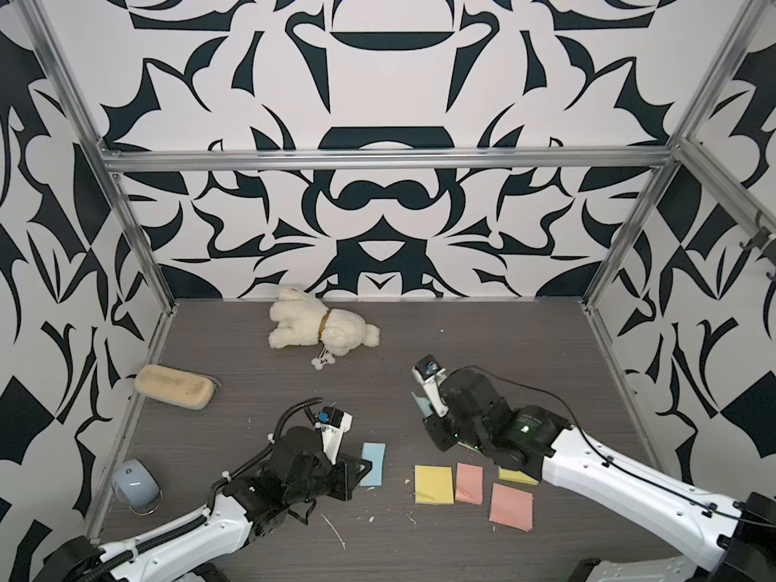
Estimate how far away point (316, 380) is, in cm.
107.7
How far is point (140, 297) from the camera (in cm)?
110.6
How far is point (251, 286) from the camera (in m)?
1.22
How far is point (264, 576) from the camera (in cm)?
79.6
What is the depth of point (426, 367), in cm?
68.7
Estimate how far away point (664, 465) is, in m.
0.98
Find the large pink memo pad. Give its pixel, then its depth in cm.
(508, 506), 86.6 cm
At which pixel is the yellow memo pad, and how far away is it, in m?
(431, 485), 0.903 m
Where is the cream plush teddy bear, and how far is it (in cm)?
(297, 315), 105.4 cm
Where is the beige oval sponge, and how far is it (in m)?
(166, 384), 0.997 m
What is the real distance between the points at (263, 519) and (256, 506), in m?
0.02
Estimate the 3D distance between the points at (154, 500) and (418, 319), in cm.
75.5
